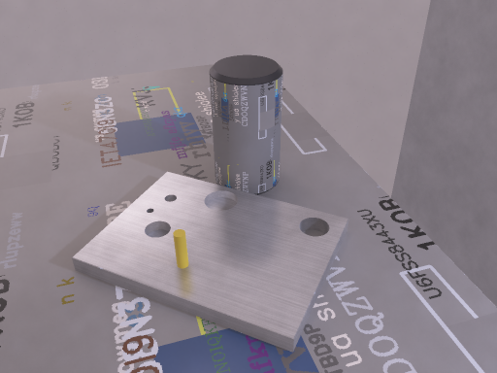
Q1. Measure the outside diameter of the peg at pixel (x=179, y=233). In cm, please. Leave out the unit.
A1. 0.9

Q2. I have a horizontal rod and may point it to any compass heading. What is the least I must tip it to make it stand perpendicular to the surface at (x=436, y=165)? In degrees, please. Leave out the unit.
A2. 0

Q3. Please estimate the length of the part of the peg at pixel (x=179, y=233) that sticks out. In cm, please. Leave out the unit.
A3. 3.2

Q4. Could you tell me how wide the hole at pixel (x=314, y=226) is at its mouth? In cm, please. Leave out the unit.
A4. 2.6

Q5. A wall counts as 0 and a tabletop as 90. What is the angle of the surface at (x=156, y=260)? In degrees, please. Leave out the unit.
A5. 90

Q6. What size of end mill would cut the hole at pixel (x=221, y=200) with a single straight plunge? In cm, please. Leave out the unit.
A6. 3.1

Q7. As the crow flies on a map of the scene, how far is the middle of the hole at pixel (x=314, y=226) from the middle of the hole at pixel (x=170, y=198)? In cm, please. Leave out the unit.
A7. 13.6

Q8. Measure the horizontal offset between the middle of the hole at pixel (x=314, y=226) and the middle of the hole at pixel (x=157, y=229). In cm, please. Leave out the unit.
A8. 13.4

